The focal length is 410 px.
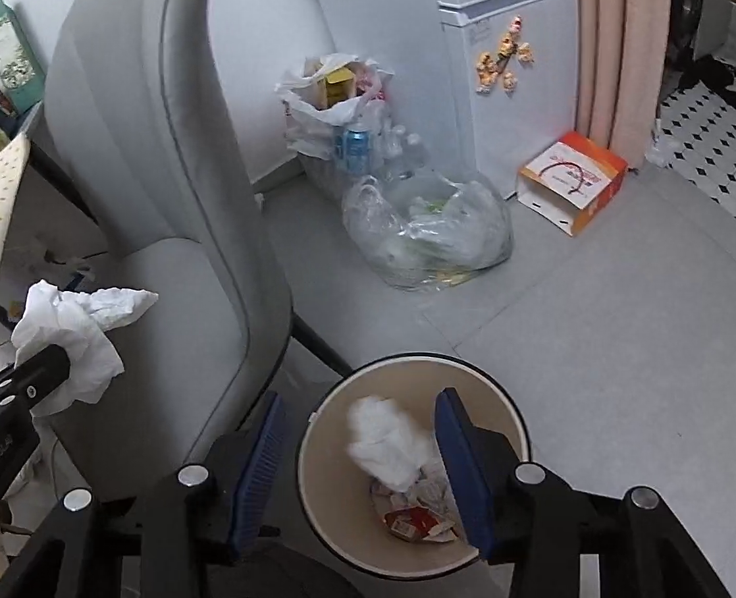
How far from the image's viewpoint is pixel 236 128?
1082 millimetres

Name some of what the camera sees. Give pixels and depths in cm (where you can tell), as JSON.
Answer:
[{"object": "orange box", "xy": [573, 179], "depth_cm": 91.2}, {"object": "bin", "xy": [318, 474], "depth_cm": 43.0}, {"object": "clear plastic bag", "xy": [429, 228]}]

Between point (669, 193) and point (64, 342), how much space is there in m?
1.36

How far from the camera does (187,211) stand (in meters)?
0.34

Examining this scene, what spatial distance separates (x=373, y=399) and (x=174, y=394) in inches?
9.90

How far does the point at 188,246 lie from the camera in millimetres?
602

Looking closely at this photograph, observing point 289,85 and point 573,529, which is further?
point 289,85

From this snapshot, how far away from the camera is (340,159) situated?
36.36 inches

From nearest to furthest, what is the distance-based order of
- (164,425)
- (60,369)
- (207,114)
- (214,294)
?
(60,369), (207,114), (164,425), (214,294)

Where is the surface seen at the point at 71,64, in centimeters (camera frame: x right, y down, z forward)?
(-45.0, -35.8, 41.3)

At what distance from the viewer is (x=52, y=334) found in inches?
6.05

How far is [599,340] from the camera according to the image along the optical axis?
791 mm

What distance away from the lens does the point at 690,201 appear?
0.90 meters

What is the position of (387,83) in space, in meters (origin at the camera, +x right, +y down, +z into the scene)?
(0.053, -0.552, 0.937)

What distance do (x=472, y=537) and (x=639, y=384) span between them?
0.86 m

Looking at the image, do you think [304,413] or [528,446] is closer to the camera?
[528,446]

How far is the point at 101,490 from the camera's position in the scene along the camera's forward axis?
1.337 feet

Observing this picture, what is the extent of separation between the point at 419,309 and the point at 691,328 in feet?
2.25
